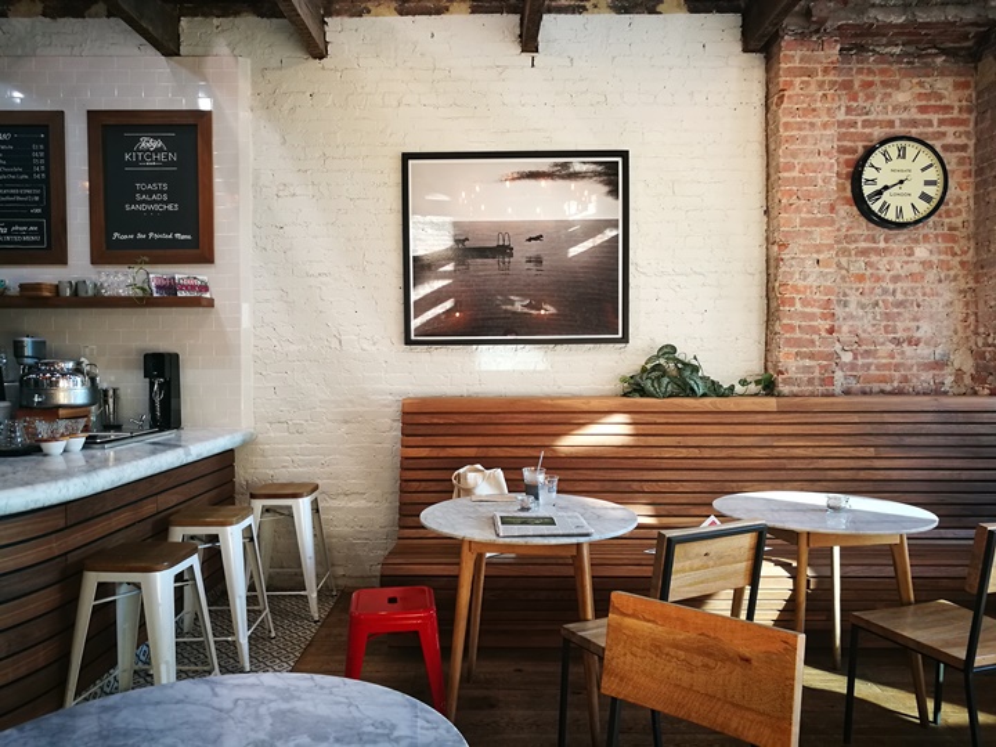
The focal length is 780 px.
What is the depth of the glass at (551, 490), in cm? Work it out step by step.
Edges: (550, 474), (547, 505)
Actual span ≈ 12.4 cm
Span in pixels = √((550 − 547)² + (505 − 474)²) = 31 px
Distance = focal length × actual span ÷ span in pixels = 780 × 12.4 ÷ 31 = 312.0 cm
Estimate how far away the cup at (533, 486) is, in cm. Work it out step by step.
Edges: (539, 467), (537, 506)
Actual span ≈ 15.4 cm
Span in pixels = √((539 − 537)² + (506 − 467)²) = 39 px
Distance = focal length × actual span ÷ span in pixels = 780 × 15.4 ÷ 39 = 308.0 cm
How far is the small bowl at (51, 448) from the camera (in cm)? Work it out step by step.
Edges: (38, 445), (67, 441)
Actual span ≈ 12.4 cm
Span in pixels = √((67 − 38)² + (445 − 441)²) = 29 px
Distance = focal length × actual span ÷ span in pixels = 780 × 12.4 ÷ 29 = 333.5 cm
